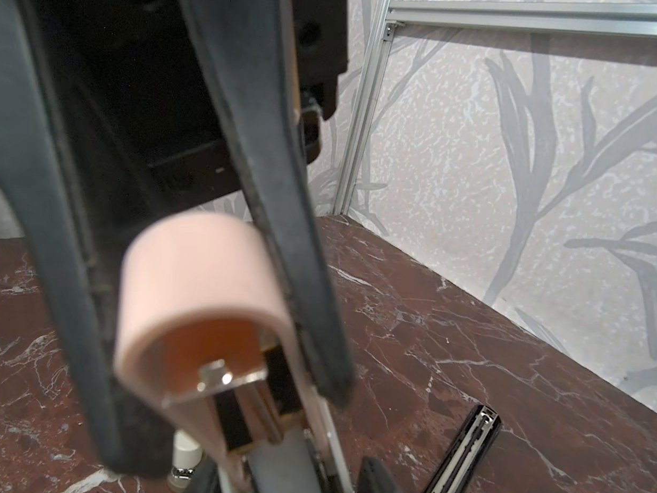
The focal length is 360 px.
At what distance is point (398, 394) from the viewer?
39.0cm

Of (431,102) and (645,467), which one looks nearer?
(645,467)

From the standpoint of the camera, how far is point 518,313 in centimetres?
63.2

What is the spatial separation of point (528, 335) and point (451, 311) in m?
0.114

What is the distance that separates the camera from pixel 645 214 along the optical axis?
0.517 metres

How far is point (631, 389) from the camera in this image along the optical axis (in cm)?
53.0

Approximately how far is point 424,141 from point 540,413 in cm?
48.9

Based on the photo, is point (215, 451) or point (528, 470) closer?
point (215, 451)

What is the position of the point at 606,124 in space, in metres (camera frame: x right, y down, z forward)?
(0.367, -0.151, 0.542)

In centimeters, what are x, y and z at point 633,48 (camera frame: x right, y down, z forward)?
(37.7, -23.0, 51.7)

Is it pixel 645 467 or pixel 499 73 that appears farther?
pixel 499 73

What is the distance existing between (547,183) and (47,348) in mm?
687

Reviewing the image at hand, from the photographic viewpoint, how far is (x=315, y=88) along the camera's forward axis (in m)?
0.114

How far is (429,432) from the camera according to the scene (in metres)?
0.356

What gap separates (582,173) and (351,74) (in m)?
0.452

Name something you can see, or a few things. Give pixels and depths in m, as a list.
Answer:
- black metal rail [459, 466]: 0.298 m

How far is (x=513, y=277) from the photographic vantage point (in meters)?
0.638

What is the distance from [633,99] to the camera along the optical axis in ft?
1.708
